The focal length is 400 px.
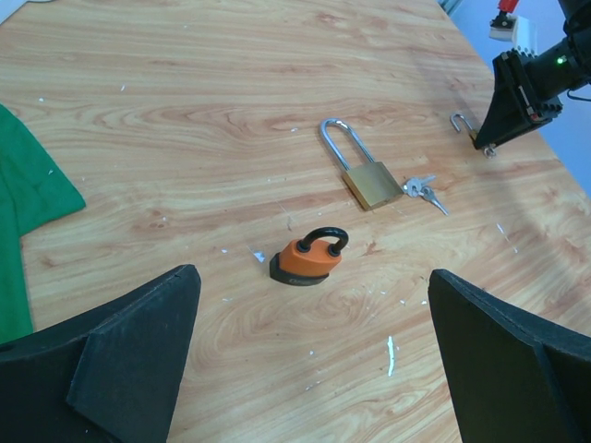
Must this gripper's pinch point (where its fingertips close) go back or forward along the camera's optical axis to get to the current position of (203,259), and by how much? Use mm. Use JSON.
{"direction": "forward", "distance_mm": 154}

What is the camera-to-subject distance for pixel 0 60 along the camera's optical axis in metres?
0.32

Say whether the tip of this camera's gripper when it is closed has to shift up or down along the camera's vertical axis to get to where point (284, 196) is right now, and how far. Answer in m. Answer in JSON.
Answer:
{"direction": "up", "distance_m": 0.043}

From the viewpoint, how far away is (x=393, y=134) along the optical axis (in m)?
0.50

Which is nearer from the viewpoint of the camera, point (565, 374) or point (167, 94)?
point (565, 374)

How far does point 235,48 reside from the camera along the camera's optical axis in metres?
0.45

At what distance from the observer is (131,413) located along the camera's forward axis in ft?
0.32

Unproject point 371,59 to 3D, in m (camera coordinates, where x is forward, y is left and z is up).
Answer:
(0.570, -0.110, 0.233)

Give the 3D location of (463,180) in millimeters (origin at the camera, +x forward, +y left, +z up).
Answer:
(510, -219, 54)

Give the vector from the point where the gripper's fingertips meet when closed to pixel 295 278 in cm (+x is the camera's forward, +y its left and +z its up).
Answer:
(16.4, 0.6, -2.4)

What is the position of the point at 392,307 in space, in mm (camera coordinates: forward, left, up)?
(354, -88, -78)

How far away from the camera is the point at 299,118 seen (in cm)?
43.5

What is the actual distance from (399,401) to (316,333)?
0.280ft

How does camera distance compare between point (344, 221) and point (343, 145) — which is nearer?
point (344, 221)

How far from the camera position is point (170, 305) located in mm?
122

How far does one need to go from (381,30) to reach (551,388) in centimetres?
66.4

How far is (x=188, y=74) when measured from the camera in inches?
15.67

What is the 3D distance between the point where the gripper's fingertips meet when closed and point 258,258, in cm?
17.8

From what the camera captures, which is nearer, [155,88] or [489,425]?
[489,425]

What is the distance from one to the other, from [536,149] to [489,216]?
25.7cm

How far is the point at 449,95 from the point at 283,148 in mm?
356

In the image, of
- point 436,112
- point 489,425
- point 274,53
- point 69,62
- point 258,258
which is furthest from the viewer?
point 436,112

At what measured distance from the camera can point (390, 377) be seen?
316mm

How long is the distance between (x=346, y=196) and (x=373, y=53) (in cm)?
29.3

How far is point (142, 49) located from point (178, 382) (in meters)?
0.36

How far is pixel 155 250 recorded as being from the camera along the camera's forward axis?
29.1 centimetres

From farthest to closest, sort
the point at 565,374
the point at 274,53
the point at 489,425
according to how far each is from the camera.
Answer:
the point at 274,53 → the point at 489,425 → the point at 565,374
